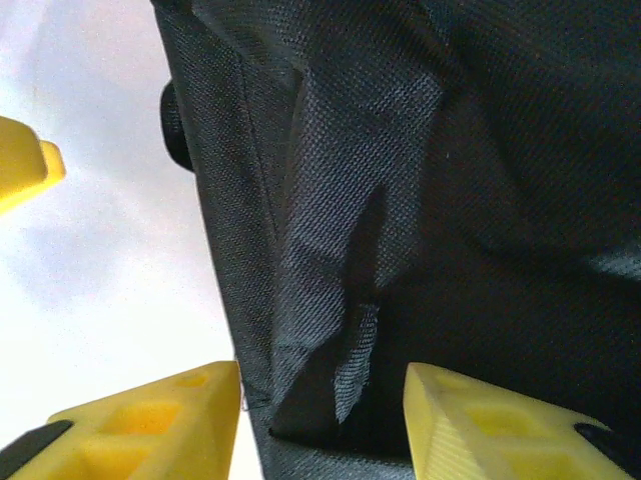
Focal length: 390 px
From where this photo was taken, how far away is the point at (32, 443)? Depth: 0.058 metres.
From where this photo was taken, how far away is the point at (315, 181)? Depth: 0.091 metres.
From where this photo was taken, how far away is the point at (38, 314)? Depth: 0.256 metres.
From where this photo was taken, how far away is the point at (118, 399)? Depth: 0.071 metres.
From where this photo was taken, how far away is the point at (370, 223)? Depth: 0.097 metres.
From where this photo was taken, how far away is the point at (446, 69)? Depth: 0.082 metres.
